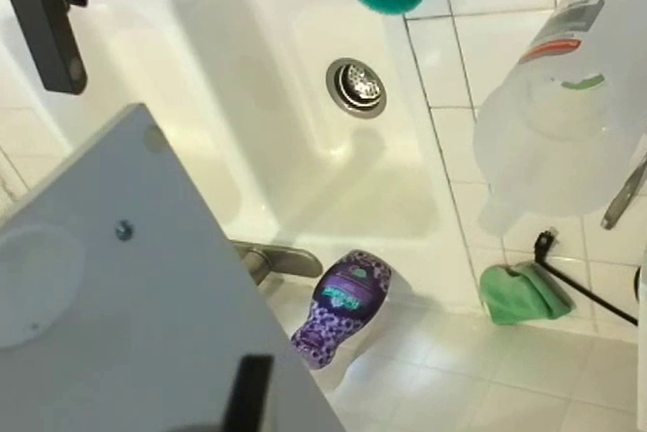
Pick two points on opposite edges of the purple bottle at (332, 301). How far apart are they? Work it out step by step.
Real span ≈ 9.3 cm
Opposite edges: (316, 287), (362, 327)
Apparent span = sqrt((362 - 316)^2 + (327 - 287)^2) = 61 px
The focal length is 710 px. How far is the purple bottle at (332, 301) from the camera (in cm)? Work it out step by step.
Depth = focal length * real span / apparent span = 710 * 9.3 / 61 = 108.2 cm
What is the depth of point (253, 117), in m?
1.20
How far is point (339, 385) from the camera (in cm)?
109.5
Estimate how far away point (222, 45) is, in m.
1.13
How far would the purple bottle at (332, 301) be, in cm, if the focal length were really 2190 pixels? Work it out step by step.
Depth = focal length * real span / apparent span = 2190 * 9.3 / 61 = 333.9 cm
